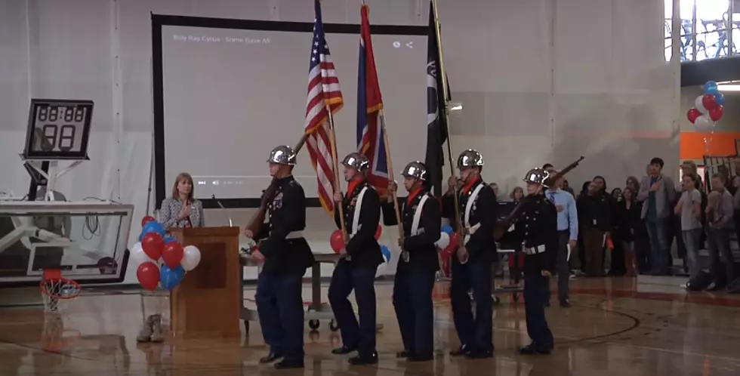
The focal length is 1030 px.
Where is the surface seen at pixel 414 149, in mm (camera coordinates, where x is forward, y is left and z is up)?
(17328, -759, 644)

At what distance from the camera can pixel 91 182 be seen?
16.4 metres

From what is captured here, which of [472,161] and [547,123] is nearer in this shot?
[472,161]

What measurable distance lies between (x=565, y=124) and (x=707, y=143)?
7.29 meters

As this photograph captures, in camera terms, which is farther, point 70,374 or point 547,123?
point 547,123

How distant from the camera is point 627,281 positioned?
1741cm

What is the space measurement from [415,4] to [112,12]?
534 centimetres

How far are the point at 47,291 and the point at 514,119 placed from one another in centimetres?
947

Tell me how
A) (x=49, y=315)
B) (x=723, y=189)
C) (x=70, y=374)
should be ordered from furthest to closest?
(x=723, y=189), (x=49, y=315), (x=70, y=374)

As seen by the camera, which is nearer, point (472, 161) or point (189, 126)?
point (472, 161)

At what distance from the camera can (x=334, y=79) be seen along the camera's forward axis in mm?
10117

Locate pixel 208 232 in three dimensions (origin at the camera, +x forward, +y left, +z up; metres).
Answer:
(10.52, 1.66, -0.45)

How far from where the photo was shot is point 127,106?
1659cm

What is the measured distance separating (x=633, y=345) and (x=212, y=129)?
846 cm

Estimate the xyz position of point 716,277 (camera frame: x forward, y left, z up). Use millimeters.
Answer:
(15344, -5189, -1338)

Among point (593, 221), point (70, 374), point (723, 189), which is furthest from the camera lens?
point (593, 221)

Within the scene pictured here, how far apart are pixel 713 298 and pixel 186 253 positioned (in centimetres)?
788

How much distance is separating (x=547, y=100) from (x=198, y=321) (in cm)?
1052

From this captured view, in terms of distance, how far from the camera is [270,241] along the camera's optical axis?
8422 mm

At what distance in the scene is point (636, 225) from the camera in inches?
725

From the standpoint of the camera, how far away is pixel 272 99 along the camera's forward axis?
16.7 m

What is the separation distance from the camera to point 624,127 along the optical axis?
19734mm

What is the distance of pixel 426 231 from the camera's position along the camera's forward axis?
8625mm
